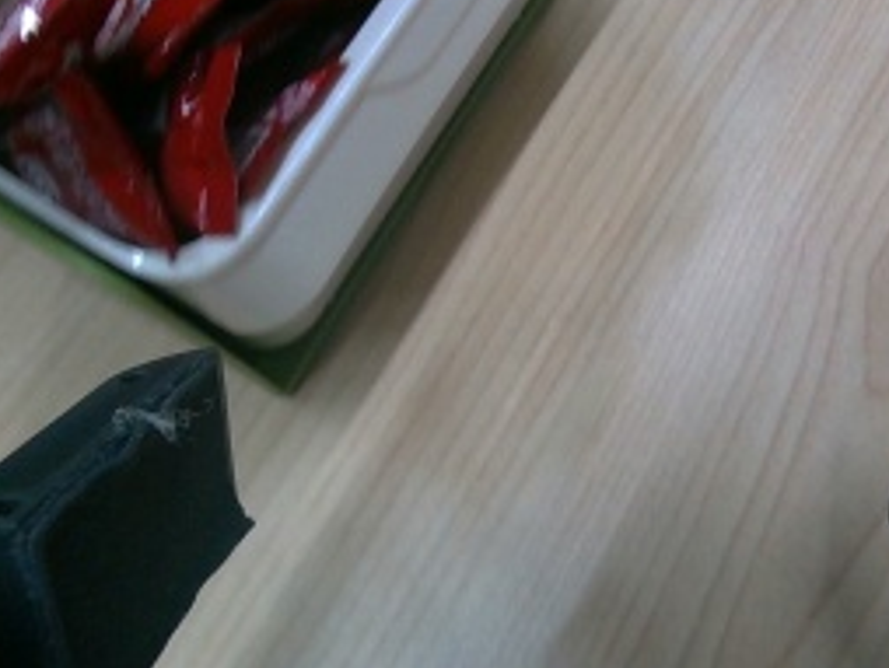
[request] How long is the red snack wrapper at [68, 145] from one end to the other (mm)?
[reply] 22 mm
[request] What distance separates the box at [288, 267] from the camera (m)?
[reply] 0.121 m
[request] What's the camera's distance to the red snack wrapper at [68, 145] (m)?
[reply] 0.106 m
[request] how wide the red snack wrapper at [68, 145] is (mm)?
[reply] 12 mm
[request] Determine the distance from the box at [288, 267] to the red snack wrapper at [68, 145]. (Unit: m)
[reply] 0.035 m
